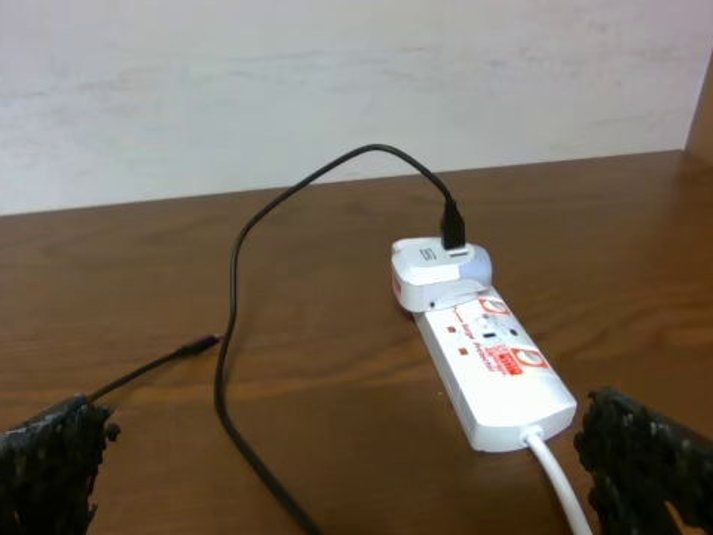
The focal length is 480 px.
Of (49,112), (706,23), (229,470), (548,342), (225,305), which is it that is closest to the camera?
(229,470)

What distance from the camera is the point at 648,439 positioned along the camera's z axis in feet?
0.260

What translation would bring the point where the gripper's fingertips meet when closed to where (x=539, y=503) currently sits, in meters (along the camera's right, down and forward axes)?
(0.099, 0.086, 0.155)

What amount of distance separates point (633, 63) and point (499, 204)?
0.847ft

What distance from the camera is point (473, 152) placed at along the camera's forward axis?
61.9 cm

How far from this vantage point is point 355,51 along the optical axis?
0.533 meters

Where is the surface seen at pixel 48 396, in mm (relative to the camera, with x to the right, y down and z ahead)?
(-212, 89, 319)

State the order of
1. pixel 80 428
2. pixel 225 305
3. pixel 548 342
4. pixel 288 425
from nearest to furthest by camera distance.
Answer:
pixel 80 428, pixel 288 425, pixel 548 342, pixel 225 305

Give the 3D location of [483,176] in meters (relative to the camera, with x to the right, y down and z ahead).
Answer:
(0.157, -0.113, 0.606)

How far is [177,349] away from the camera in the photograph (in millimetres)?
346

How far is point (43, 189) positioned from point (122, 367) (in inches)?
13.22

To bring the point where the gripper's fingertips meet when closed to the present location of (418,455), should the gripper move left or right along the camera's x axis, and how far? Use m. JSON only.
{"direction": "right", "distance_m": 0.040}

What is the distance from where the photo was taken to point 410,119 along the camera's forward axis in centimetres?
58.3

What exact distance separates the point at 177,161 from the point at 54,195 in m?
0.156

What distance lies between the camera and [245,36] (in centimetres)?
50.5

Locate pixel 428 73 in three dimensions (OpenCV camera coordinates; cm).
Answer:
(8.3, -22.4, 56.0)

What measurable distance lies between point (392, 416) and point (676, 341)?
21.4cm

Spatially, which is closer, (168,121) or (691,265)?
(691,265)

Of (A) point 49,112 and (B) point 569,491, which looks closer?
(B) point 569,491

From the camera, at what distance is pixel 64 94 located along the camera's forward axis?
50.2cm

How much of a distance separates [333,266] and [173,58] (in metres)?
0.290

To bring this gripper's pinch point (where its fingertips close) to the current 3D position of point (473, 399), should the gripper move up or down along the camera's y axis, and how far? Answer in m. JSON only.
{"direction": "down", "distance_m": 0.040}

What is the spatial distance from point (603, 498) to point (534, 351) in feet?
0.736

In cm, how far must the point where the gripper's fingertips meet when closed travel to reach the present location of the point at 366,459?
19.3

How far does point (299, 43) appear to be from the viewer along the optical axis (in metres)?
0.519

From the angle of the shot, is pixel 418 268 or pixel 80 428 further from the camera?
pixel 418 268

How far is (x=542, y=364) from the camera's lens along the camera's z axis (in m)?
0.297
